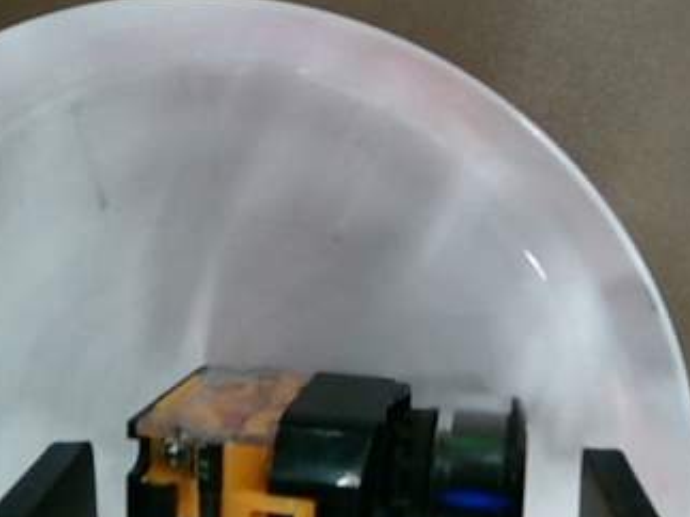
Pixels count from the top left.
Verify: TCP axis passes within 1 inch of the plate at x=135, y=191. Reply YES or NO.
NO.
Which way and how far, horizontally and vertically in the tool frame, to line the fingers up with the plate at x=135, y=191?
Left 1.7 inches; up 2.1 inches.
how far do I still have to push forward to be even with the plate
Roughly 0.4 inches.
